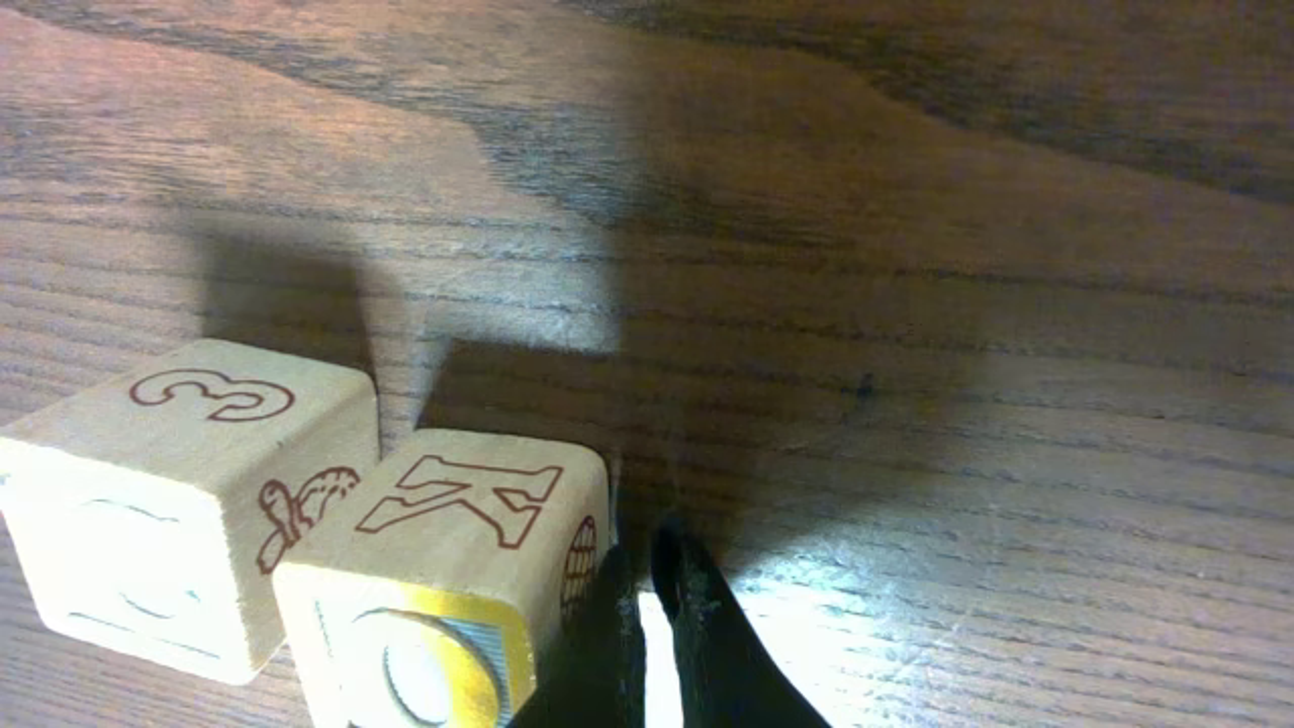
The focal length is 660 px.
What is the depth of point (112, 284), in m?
0.098
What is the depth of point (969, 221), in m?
0.070
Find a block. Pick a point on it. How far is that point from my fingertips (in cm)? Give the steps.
Where the fingertips would meet: pixel (638, 602), depth ≈ 9.5 cm
Block: pixel (172, 476), depth ≈ 6.9 cm
Ahead = object depth - fingertip depth = 6.9 - 9.5 = -2.6 cm
Right of the fingertips ≈ -4.9 cm
Down from the fingertips ≈ -2.3 cm
Distance = sqrt(ahead^2 + right^2 + down^2) = sqrt((-2.6)^2 + (-4.9)^2 + (-2.3)^2) = 6.0 cm
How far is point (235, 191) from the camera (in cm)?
8.7
